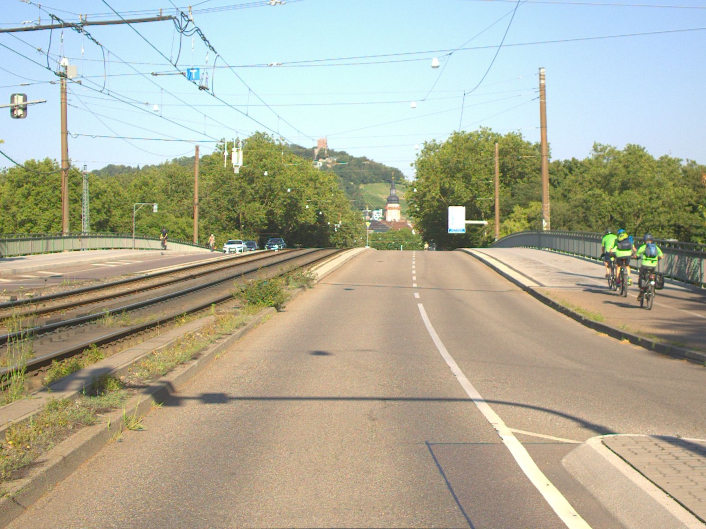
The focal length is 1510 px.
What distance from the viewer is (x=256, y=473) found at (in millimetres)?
10469

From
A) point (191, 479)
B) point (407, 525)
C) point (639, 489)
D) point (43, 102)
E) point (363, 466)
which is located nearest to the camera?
point (407, 525)

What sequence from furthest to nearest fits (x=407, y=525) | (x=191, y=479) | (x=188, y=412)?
(x=188, y=412) > (x=191, y=479) > (x=407, y=525)

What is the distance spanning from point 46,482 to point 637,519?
3466 millimetres

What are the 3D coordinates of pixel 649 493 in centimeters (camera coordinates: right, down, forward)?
(174, 133, 888)

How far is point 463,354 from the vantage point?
22134 millimetres

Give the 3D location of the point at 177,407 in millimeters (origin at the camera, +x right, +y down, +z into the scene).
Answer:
(-1697, 1376, 14601)

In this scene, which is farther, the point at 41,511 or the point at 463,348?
the point at 463,348

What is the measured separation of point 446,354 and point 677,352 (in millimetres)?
3273

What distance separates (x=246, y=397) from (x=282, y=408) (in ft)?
3.36

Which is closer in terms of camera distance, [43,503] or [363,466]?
[43,503]

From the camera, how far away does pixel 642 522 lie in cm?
838

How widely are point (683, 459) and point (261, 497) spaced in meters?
2.87

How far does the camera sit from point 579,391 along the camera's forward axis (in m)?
16.4

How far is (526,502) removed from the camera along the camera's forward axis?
938cm

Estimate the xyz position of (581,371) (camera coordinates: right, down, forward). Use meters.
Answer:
(2.92, 1.35, 19.31)

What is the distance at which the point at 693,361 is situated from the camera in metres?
20.5

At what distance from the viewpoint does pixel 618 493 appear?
932 centimetres

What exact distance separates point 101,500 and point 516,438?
4.25 meters

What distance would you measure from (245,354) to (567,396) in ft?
22.2

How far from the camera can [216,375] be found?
18200mm

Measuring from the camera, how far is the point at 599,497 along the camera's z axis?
31.1ft

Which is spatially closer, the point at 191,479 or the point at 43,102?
the point at 191,479
